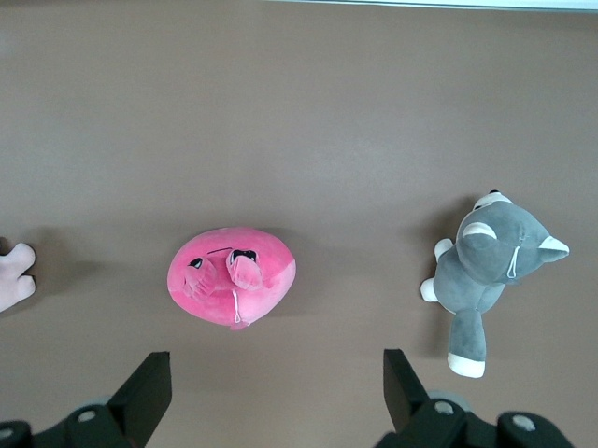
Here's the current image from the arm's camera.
- What distance separates pixel (346, 96) from the camera? Answer in a sentence.
- Relative to the camera, pixel (346, 96) sits at a depth of 59.7 cm.
- How far away from the viewer does pixel (365, 166) sit? Answer in a sentence.
- In camera coordinates, pixel (365, 166) has a depth of 60.9 cm.
- Tell me the distance from the viewpoint to pixel (209, 394). Answer in a sentence.
- Pixel (209, 394) sits 64.9 cm from the camera.
- Give an estimate of the distance between pixel (127, 173) and pixel (346, 96). Answer in a sentence.
- The vector from pixel (127, 173) to pixel (346, 96) has a length of 38.9 cm.
